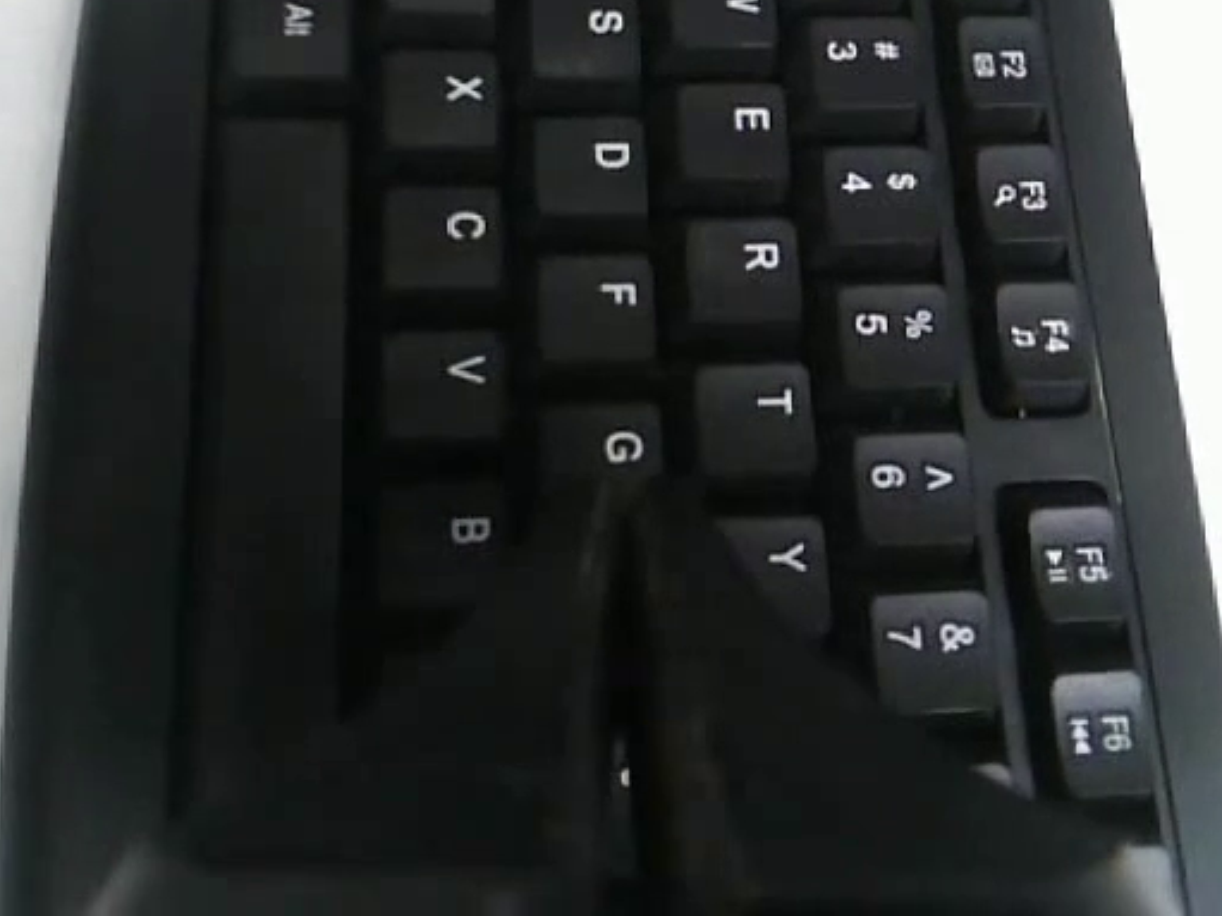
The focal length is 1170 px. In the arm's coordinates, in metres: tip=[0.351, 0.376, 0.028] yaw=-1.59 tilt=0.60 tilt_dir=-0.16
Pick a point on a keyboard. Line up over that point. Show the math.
Keyboard: pixel (548, 127)
Spot straight below the gripper: (603, 619)
Offset right in the picture ≈ -0.007 m
Offset up in the picture ≈ 0.061 m
Picture right, in the arm's axes = (cos(yaw), sin(yaw)) = (cos(-1.59), sin(-1.59)) = (-0.019, -1.000)
Picture up, in the arm's axes = (-sin(yaw), cos(yaw)) = (1.000, -0.019)
Move = offset right × picture right + offset up × picture up = -0.007 × (-0.019, -1.000) + 0.061 × (1.000, -0.019) = (0.061, 0.006) m
New position = tip + move = (0.351, 0.376) + (0.061, 0.006) = (0.412, 0.382) m
Length of the move = √(0.061² + 0.006²) = 0.061 m
Lined up before moving (within 0.02 m)? 0.061 ≥ 0.02, so no
